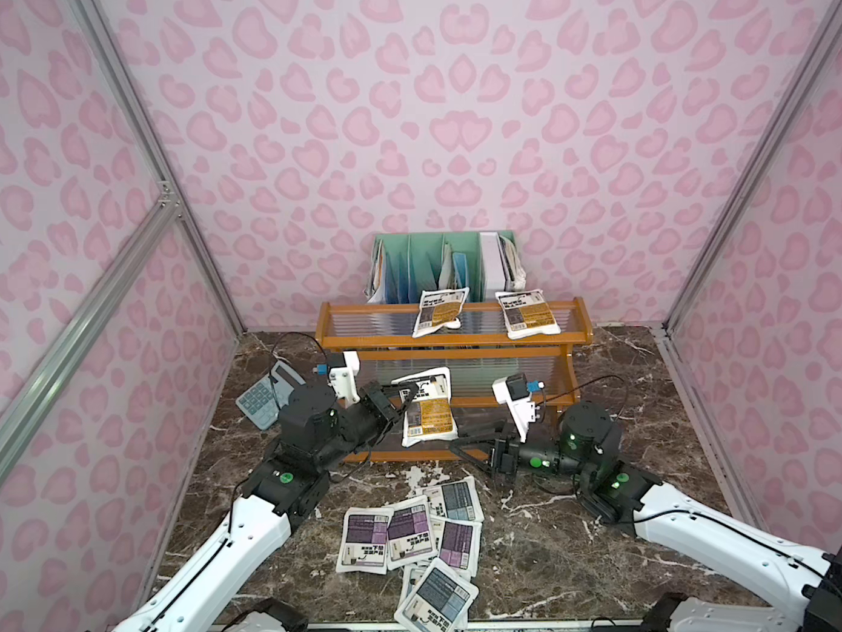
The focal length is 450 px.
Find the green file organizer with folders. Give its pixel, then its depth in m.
(409, 264), 1.086 m
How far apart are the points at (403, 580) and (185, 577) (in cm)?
46.0
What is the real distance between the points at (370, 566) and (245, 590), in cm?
22.7
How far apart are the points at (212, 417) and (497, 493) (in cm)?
68.7
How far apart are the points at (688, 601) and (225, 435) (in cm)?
94.0
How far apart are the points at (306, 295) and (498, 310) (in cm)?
57.8
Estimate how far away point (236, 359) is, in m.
1.18
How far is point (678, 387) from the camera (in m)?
1.13
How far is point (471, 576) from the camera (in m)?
0.83
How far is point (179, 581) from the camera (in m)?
0.45
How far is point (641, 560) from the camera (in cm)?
84.9
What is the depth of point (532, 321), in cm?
81.4
